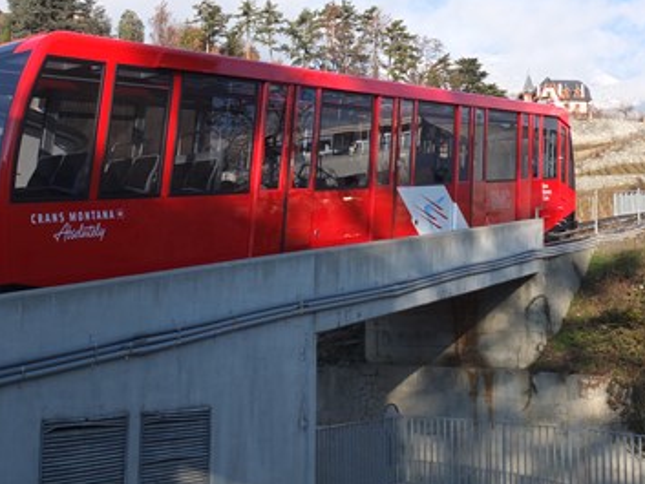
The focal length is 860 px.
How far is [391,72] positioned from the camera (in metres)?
63.8

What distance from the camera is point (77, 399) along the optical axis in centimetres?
900

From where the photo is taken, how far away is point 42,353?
28.3 ft

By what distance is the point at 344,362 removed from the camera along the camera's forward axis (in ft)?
75.1

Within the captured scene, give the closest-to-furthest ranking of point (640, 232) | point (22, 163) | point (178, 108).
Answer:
point (22, 163) < point (178, 108) < point (640, 232)

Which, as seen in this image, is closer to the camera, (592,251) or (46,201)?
(46,201)

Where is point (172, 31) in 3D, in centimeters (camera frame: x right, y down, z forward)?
(-1212, -1699, 6833)

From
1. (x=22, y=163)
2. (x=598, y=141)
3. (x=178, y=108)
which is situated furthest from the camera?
(x=598, y=141)

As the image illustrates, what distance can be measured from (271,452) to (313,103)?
5.79m

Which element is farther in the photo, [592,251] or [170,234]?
[592,251]

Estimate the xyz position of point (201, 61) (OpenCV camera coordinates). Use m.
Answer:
(-1.73, -2.59, 12.13)

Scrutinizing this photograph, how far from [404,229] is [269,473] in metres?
6.41

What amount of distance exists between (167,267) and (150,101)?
226 cm

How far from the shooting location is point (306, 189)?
14.0m

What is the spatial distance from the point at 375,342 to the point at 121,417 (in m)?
13.3

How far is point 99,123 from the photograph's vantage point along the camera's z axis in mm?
10761

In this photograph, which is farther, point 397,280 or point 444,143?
point 444,143

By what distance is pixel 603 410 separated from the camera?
18.5 meters

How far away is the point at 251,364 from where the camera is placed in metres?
11.2

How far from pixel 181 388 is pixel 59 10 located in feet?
188

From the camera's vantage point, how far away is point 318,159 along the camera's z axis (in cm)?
1422

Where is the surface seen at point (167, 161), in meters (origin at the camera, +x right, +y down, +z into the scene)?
(-2.11, -1.09, 11.56)

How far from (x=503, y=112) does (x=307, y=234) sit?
7.40 metres
